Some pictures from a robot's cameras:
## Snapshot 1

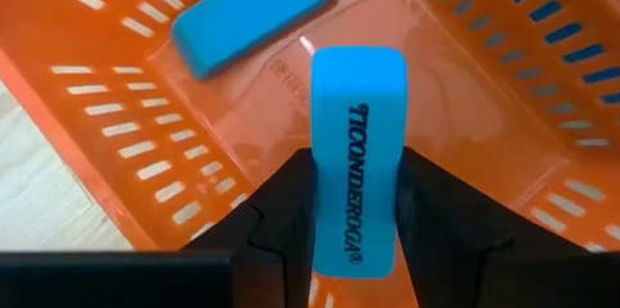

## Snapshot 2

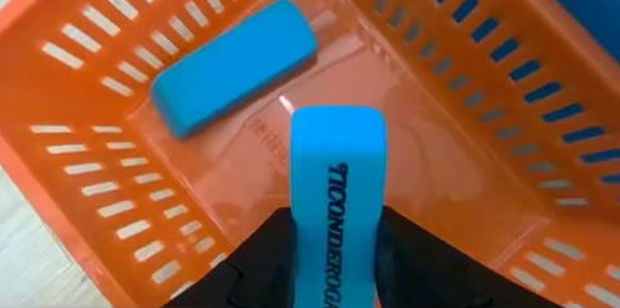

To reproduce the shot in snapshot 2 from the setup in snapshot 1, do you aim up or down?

Up

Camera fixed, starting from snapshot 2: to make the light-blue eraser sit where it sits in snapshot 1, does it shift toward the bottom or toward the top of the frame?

Toward the top

